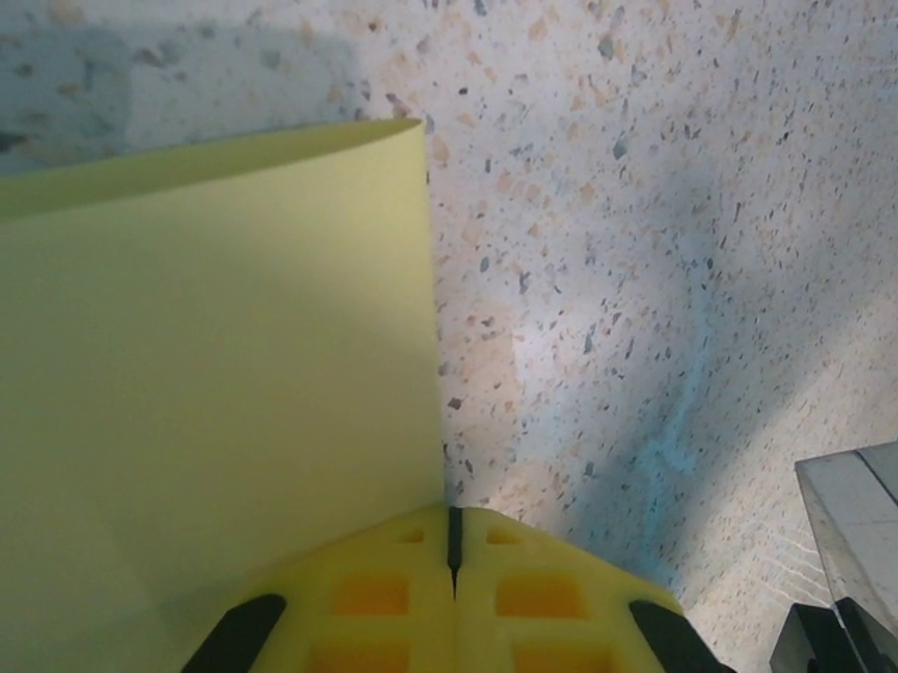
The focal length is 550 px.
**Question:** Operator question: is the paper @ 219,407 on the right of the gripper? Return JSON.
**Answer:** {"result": false}

